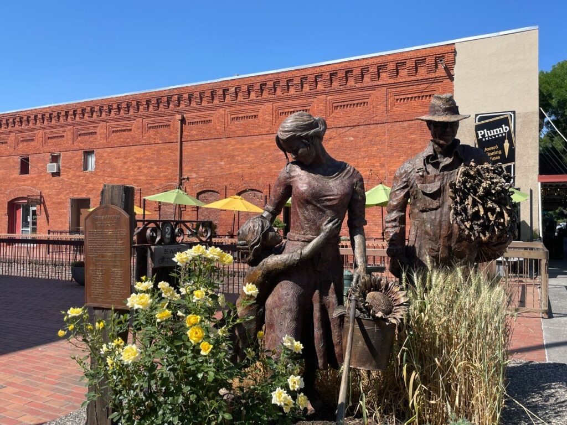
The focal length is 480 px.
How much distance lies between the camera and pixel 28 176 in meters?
24.7

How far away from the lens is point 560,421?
11.0 feet

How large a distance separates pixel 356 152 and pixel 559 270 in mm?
7937

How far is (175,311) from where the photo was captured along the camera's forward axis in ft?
8.66

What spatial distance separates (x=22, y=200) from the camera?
24.8 metres

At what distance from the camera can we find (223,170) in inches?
783

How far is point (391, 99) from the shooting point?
1667cm

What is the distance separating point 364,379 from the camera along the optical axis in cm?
337

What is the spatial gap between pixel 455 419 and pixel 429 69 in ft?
48.8

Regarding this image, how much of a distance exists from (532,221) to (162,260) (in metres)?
13.6

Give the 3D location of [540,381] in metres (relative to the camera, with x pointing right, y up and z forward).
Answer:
(2.27, -1.49, 4.27)

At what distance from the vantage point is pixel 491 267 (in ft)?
19.9

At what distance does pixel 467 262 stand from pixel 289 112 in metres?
15.3

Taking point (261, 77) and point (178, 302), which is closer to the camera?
point (178, 302)

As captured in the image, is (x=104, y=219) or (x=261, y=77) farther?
(x=261, y=77)

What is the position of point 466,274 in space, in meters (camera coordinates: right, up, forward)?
(1.40, -0.47, 3.71)

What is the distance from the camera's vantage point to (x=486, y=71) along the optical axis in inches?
612

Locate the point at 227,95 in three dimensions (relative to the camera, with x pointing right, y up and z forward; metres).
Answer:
(-2.26, 4.75, 19.64)

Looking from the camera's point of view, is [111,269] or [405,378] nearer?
[405,378]

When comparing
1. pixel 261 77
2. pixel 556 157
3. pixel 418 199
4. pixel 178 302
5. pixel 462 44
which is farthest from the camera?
pixel 556 157

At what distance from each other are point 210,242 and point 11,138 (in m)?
21.5

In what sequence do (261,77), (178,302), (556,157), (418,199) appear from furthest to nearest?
(556,157)
(261,77)
(418,199)
(178,302)

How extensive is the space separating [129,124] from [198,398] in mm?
21122
